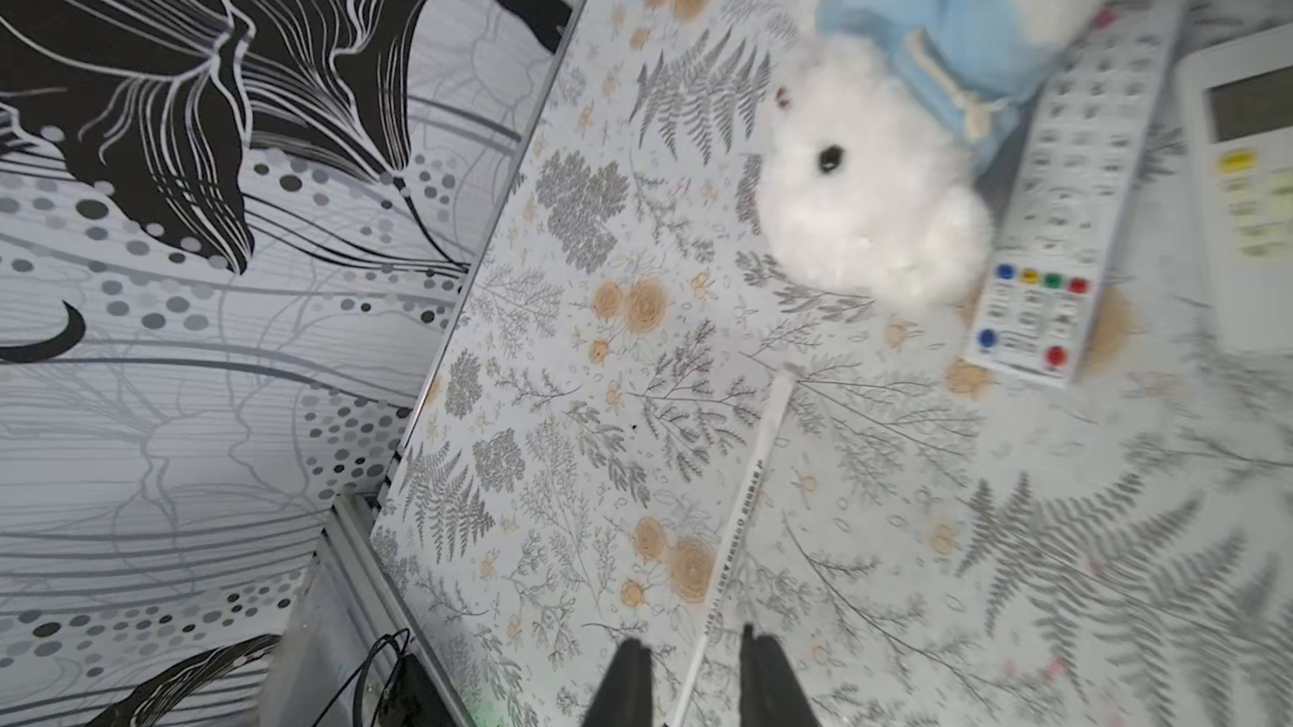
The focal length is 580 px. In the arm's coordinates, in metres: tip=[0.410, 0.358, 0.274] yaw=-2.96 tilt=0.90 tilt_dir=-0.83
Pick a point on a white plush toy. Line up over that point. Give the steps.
White plush toy: pixel (931, 43)
Where the gripper would land: (699, 669)
Error right in the image ≈ 0.023 m
Error up in the image ≈ 0.205 m
Image right, in the arm's axes = (cos(yaw), sin(yaw)) = (cos(-2.96), sin(-2.96)) = (-0.984, -0.181)
Image up, in the arm's axes = (-sin(yaw), cos(yaw)) = (0.181, -0.984)
Move = error right × image right + error up × image up = 0.023 × (-0.984, -0.181) + 0.205 × (0.181, -0.984) = (0.014, -0.206) m
Target = tip + move = (0.410, 0.358) + (0.014, -0.206) = (0.424, 0.152) m
Distance to move = √(0.014² + (-0.206)²) = 0.206 m
Lined up before moving (within 0.02 m)? 0.206 ≥ 0.02, so no
